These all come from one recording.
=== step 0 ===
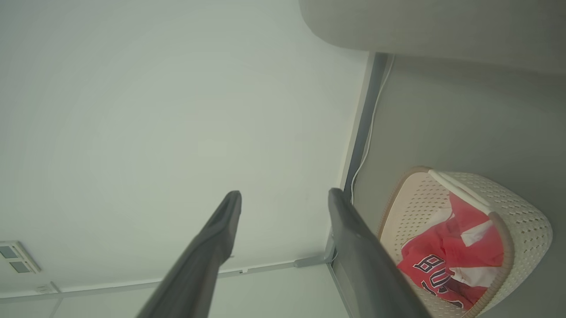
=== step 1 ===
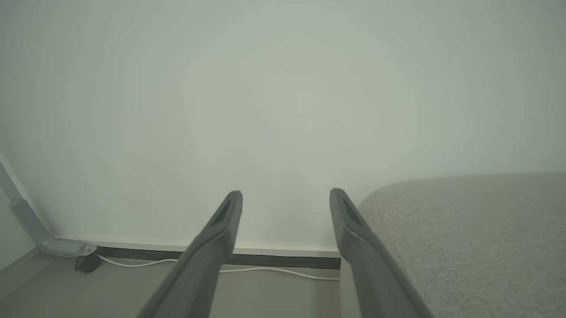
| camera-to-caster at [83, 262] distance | 65 cm |
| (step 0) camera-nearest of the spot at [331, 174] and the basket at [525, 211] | the basket at [525, 211] |
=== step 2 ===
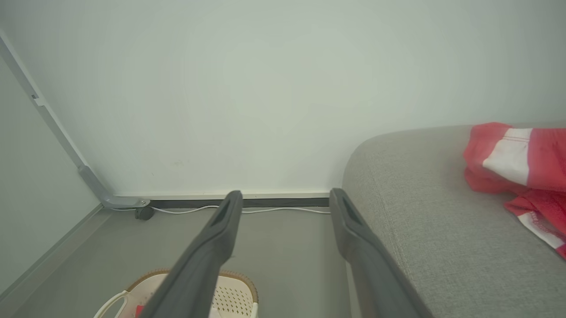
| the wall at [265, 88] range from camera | 59 cm |
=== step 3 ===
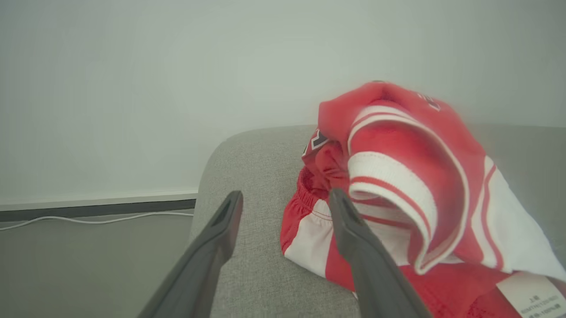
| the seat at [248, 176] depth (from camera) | 27 cm |
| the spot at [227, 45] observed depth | 42 cm |
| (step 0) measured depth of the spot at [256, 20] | 57 cm |
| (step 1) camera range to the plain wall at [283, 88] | 43 cm |
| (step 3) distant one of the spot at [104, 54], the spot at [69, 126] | the spot at [69, 126] |
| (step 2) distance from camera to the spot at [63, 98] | 68 cm |
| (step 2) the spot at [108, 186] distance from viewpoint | 90 cm |
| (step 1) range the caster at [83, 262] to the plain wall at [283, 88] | 78 cm |
